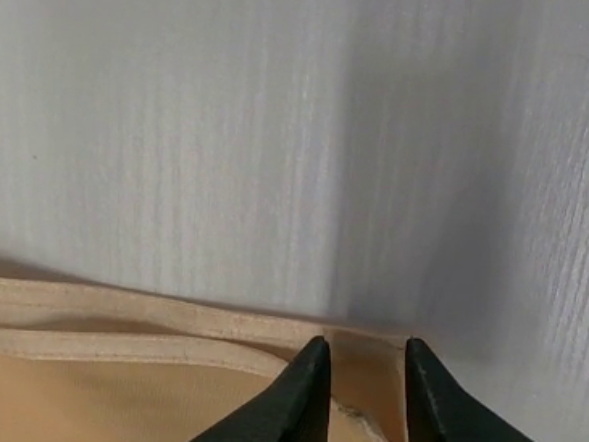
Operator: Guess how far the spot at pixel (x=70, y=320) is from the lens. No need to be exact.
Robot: About 17 cm.
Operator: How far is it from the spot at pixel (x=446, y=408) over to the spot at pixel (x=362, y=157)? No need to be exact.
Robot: The distance is about 6 cm.
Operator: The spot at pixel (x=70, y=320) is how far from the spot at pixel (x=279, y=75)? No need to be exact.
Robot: Roughly 9 cm in a straight line.
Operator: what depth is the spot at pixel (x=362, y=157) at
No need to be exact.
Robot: Close to 14 cm.
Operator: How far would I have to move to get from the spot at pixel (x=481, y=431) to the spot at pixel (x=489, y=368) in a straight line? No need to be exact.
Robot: ~7 cm
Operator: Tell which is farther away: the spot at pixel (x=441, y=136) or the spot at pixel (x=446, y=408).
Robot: The spot at pixel (x=441, y=136) is deeper.
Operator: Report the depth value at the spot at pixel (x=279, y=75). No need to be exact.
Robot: It's 14 cm away.
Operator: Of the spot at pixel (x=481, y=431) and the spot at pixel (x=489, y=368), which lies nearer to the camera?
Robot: Closer: the spot at pixel (x=481, y=431)
